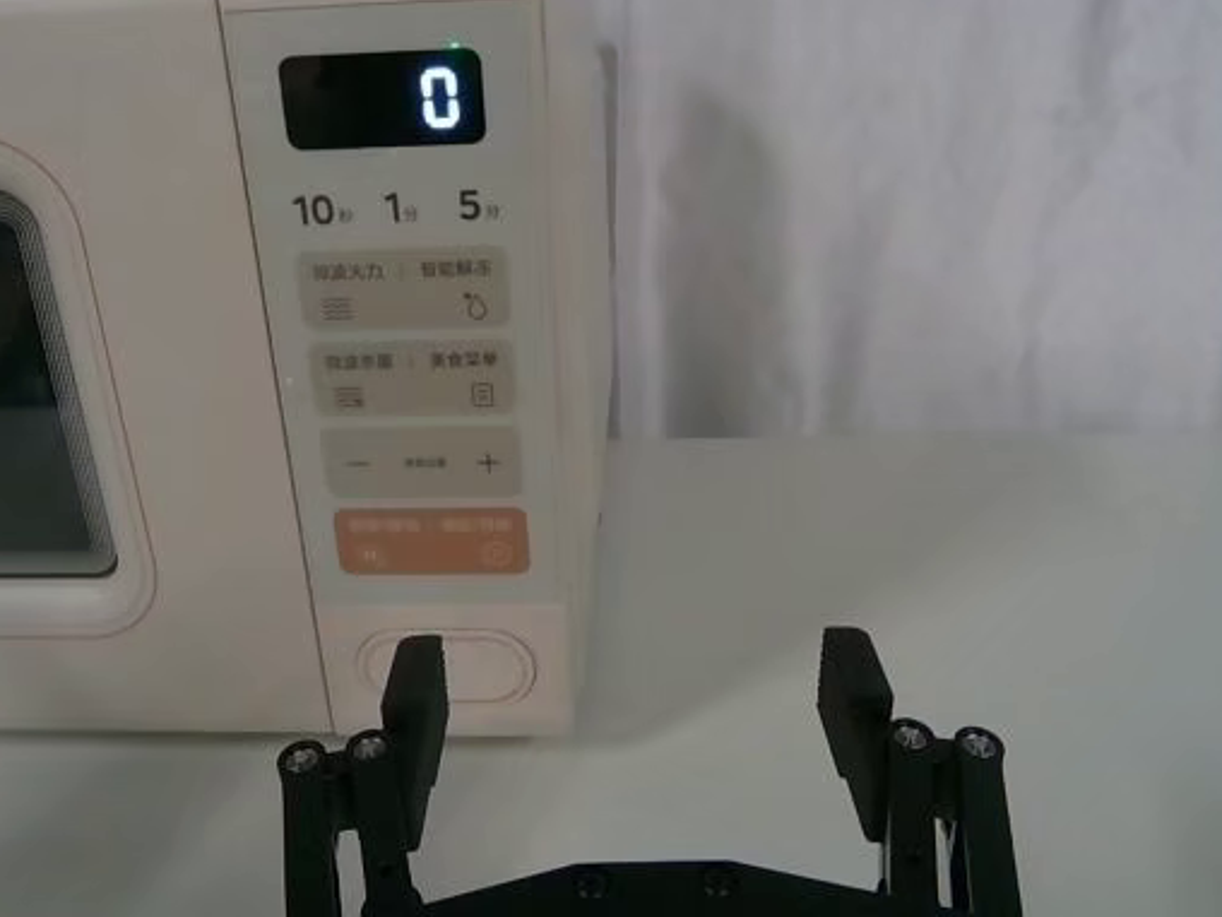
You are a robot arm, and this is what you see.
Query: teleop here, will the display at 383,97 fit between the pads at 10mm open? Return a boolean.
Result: False
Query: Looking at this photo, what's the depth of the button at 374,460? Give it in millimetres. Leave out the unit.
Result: 280
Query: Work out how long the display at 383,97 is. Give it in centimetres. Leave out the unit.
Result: 5.2
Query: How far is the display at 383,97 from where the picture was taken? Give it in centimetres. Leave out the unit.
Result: 24.4
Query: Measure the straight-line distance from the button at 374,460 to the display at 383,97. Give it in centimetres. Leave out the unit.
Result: 10.5
